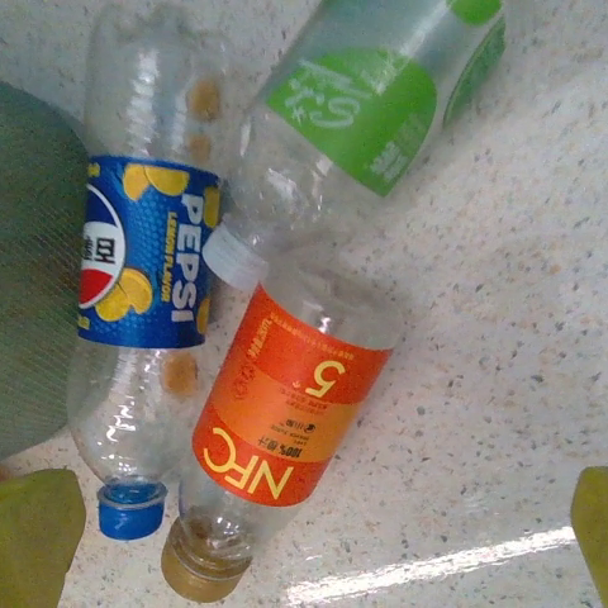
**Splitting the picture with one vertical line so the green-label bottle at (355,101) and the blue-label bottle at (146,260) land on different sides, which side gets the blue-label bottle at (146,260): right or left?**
left

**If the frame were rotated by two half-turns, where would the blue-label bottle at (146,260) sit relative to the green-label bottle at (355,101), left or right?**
left

